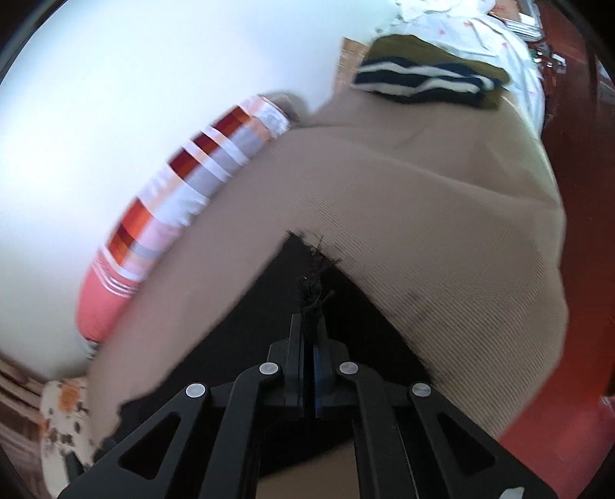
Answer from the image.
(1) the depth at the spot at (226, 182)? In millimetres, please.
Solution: about 530 millimetres
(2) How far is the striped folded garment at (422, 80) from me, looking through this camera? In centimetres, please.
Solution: about 35.4 centimetres
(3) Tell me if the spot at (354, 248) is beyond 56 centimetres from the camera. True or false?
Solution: false
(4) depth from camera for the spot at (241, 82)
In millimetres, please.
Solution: about 463 millimetres
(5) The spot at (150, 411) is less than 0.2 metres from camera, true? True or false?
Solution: false
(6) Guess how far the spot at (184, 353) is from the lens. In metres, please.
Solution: about 0.319 metres
